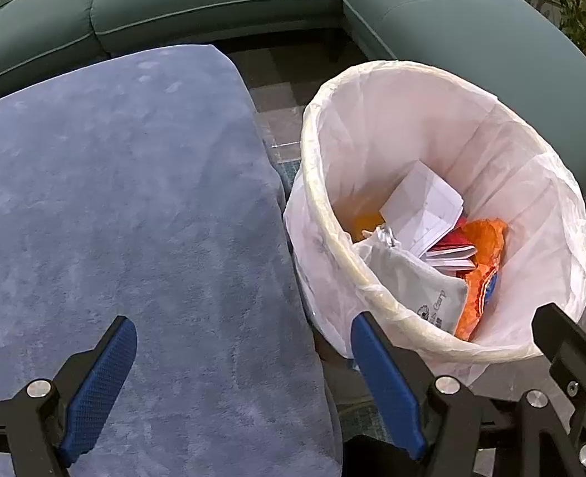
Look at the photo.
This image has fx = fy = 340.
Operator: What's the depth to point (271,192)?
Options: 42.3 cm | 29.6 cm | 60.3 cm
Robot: 29.6 cm
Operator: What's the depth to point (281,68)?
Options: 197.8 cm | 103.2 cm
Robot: 103.2 cm
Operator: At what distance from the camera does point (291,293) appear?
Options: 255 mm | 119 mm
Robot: 255 mm
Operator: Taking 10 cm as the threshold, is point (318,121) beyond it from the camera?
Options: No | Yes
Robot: Yes
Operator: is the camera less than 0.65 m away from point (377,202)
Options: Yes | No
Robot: Yes
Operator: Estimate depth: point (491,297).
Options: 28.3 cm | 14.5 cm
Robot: 28.3 cm
